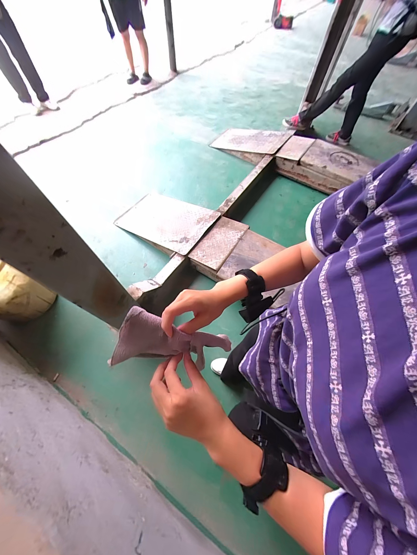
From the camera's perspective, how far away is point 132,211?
1.756 meters

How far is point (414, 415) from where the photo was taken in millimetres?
141

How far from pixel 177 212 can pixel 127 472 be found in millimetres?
1608

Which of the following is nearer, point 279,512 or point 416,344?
point 416,344

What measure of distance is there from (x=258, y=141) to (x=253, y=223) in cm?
112.7

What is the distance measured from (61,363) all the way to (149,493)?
926 mm

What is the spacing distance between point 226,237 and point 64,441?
4.429 ft

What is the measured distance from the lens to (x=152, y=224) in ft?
5.334

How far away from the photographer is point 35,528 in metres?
0.467

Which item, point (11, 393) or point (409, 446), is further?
point (11, 393)

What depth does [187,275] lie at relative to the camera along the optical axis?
144.4 centimetres

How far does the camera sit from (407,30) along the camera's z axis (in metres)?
1.546

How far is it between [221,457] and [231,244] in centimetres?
125.4

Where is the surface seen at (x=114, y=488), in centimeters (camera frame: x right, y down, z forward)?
(-34.2, 76.8, 72.8)

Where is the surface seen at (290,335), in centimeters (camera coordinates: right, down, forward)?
(11.8, 8.4, 29.0)

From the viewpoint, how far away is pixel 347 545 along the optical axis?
0.199 meters

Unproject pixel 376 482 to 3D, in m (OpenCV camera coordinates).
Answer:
(0.130, 0.158, 0.155)

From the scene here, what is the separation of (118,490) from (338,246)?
1072 millimetres

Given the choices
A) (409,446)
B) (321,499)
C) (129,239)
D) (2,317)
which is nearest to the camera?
(409,446)

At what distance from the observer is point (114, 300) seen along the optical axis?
86.3cm

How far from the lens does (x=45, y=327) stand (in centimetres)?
131.1

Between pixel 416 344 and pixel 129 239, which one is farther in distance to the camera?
pixel 129 239

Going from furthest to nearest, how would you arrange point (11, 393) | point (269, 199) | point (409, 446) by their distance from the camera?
point (269, 199), point (11, 393), point (409, 446)
